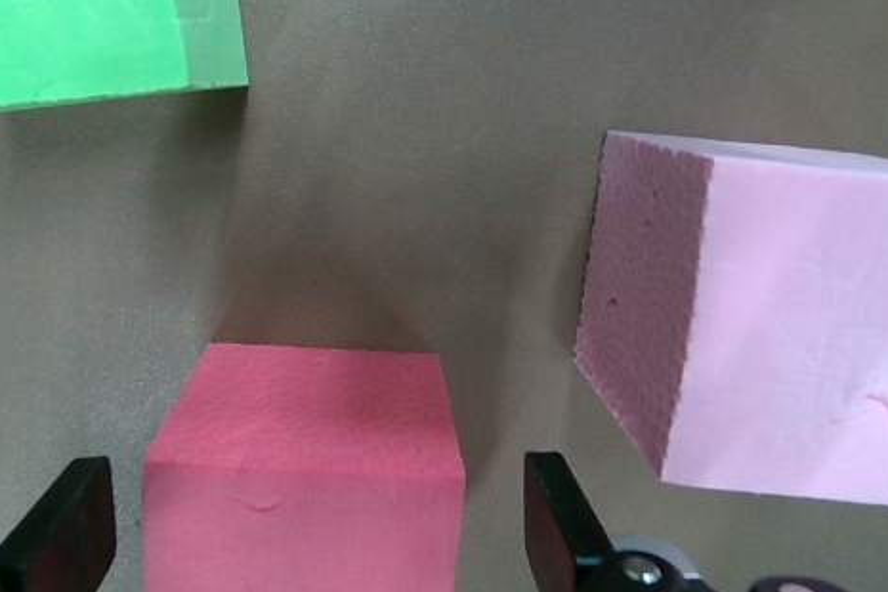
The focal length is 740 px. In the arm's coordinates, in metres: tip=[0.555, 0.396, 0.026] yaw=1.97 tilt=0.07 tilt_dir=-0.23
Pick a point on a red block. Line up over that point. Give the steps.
Red block: at (308, 486)
Spot straight below the gripper: (318, 470)
Error right in the image ≈ 0.001 m
Error up in the image ≈ 0.016 m (as if seen from straight overhead; perspective puts the point's pixel below the landing spot)
Image right, in the arm's axes = (cos(yaw), sin(yaw)) = (cos(1.97), sin(1.97)) = (-0.389, 0.921)
Image up, in the arm's axes = (-sin(yaw), cos(yaw)) = (-0.921, -0.389)
Move = error right · image right + error up · image up = 0.001 · (-0.389, 0.921) + 0.016 · (-0.921, -0.389) = (-0.015, -0.005) m
Goal = tip + move = (0.555, 0.396) + (-0.015, -0.005) = (0.540, 0.391) m
Length of the move = √((-0.015)² + (-0.005)²) = 0.016 m
Lined up to begin with (within 0.02 m)? 0.016 < 0.02, so yes
